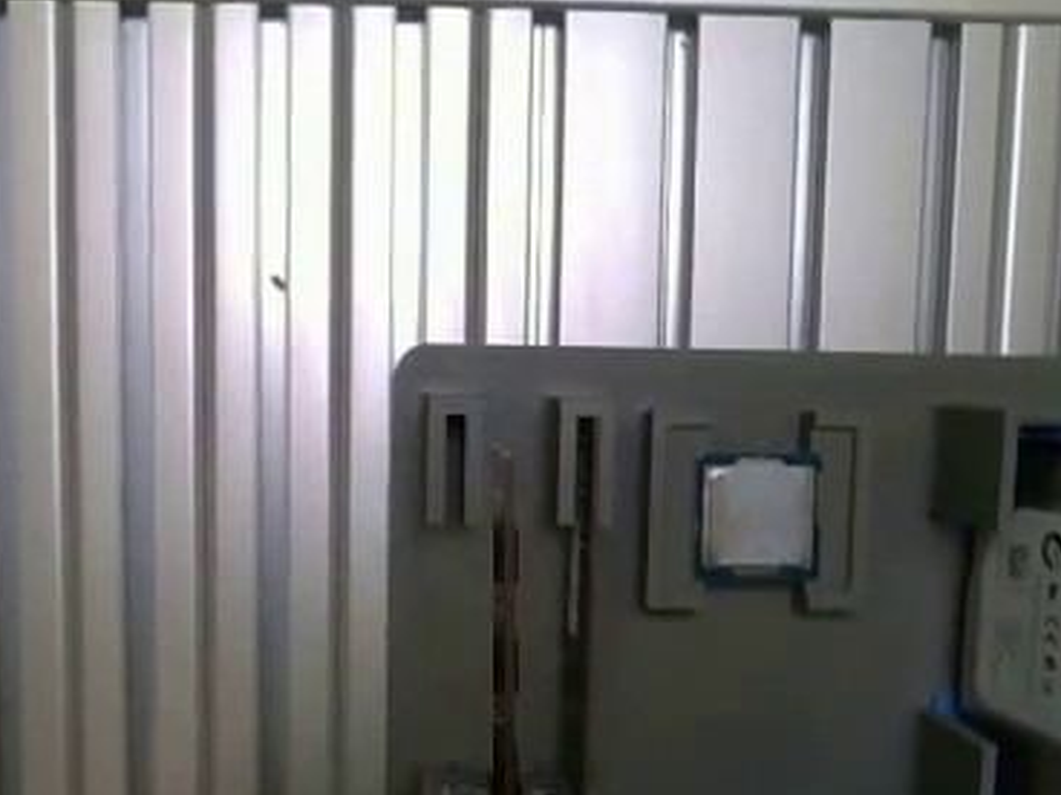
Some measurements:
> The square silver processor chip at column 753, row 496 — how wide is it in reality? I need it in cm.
Approximately 3.3 centimetres.
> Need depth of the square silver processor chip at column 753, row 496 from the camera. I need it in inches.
Approximately 12.7 inches.
